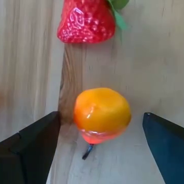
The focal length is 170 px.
What's the straight-line gap from fingertip to the strawberry at pixel (86, 22)?
(1) 128 mm (2) 62 mm (3) 30 mm
Answer: 2
How far into the scene is the small orange fruit at pixel (102, 114), counting from the camera?
(1) 81 mm (2) 43 mm (3) 154 mm (4) 22 mm
Answer: 1
In the image, to point at the small orange fruit at pixel (102, 114), up or down for the end effector?
(1) up (2) down
Answer: 1
